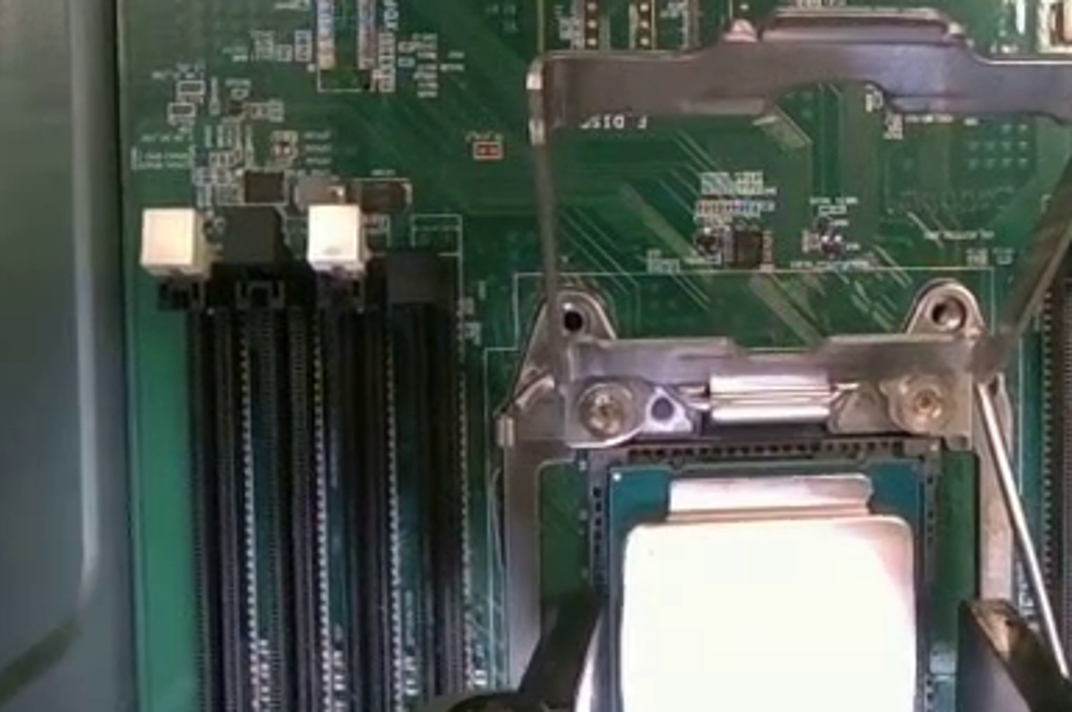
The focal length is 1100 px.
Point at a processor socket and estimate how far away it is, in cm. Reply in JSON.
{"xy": [769, 649], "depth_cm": 15.7}
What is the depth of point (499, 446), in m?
0.158
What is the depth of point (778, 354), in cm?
16.0
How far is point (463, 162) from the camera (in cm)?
15.9
